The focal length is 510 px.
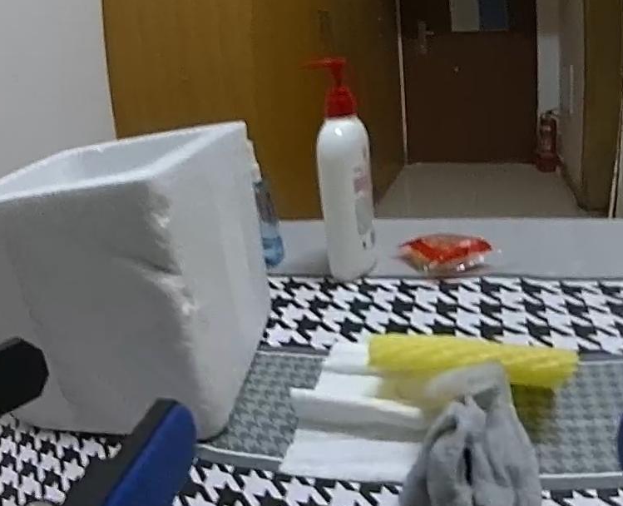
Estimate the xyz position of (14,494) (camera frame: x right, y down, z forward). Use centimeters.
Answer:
(-19.5, 14.7, 25.6)

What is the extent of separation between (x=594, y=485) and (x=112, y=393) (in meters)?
0.275

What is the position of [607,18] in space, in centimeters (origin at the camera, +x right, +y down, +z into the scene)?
(150.1, -126.2, 214.5)

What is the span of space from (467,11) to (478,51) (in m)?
0.325

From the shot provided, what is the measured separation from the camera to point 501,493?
195mm

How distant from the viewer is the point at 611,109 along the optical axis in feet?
7.617

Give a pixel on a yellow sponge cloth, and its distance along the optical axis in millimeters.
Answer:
(469, 354), 249 millimeters

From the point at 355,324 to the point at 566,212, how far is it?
2.641m

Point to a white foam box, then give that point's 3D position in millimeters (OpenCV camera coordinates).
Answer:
(113, 283), at (-105, 15, 254)

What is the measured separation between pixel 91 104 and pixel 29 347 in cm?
168.2

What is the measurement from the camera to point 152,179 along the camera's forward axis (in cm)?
23.4

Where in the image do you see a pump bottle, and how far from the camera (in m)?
[345, 190], 0.439 m

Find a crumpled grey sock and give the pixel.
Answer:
(478, 475)

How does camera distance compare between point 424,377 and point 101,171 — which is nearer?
point 424,377

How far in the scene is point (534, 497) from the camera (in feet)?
0.615

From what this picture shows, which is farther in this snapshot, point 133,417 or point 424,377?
point 133,417

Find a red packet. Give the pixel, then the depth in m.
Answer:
[447, 252], 0.445 m

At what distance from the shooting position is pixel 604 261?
433mm

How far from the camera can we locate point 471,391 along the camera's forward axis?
21.5cm

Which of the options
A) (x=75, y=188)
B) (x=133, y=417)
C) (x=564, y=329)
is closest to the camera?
(x=75, y=188)

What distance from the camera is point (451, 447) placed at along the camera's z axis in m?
0.180

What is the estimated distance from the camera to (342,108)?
1.421 feet
